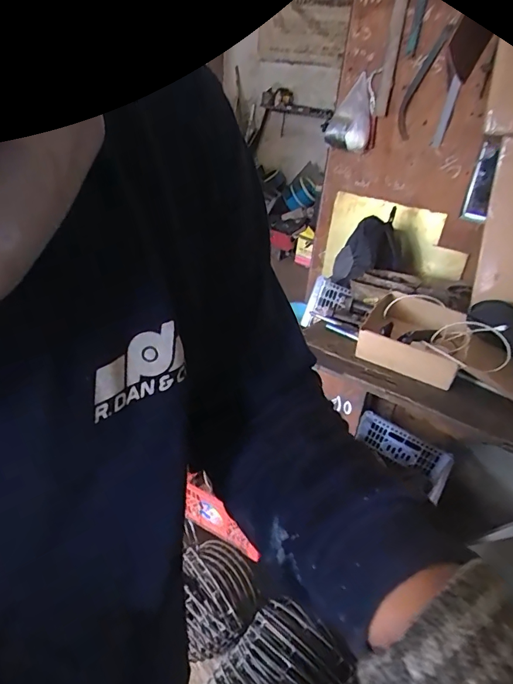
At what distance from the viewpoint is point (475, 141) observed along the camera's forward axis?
1407mm

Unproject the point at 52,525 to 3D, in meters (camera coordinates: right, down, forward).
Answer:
(-0.082, 0.074, 0.177)

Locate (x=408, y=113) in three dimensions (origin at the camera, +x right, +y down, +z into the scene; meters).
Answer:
(0.530, -0.797, 1.527)

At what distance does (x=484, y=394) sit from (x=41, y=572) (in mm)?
921

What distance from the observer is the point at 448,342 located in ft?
3.41

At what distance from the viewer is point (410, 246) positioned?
69.10 inches

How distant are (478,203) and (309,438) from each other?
1540mm

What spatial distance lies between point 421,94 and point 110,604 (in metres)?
1.70

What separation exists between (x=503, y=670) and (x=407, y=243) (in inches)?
69.29

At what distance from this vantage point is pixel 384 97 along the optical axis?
5.039 ft

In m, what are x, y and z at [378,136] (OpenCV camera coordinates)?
(0.458, -0.773, 1.646)

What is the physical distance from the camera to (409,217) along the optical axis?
1756mm

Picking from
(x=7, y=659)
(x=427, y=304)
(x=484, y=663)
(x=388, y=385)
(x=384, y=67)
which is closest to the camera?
(x=484, y=663)

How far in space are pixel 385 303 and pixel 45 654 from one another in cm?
103.1

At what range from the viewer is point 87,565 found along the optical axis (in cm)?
19.3

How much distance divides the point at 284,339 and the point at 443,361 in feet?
2.23

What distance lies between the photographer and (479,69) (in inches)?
50.82

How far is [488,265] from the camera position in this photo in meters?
0.98

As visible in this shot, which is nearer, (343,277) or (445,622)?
(445,622)

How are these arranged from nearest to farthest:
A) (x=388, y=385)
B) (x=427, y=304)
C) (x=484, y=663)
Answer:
(x=484, y=663)
(x=388, y=385)
(x=427, y=304)

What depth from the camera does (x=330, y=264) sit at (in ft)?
5.83

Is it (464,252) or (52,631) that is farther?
(464,252)

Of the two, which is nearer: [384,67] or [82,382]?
[82,382]
